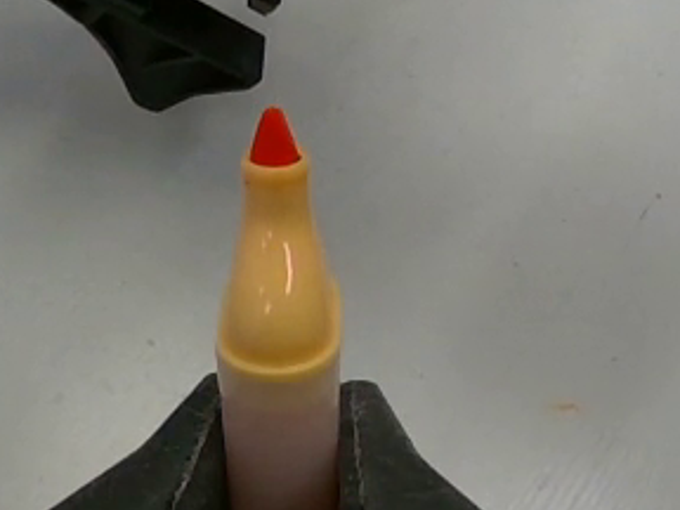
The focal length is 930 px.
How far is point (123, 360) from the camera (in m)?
0.36
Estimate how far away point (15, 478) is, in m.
0.34
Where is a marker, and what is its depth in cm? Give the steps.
Position in the image: (279, 322)
Edges: (225, 437), (336, 437)
Size in the image = 336 - 225 = 111 px
Physical size ~ 1.3 cm
Distance = focal length * physical size / size in the image = 930 * 1.3 / 111 = 10.9 cm
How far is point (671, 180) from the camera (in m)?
0.44
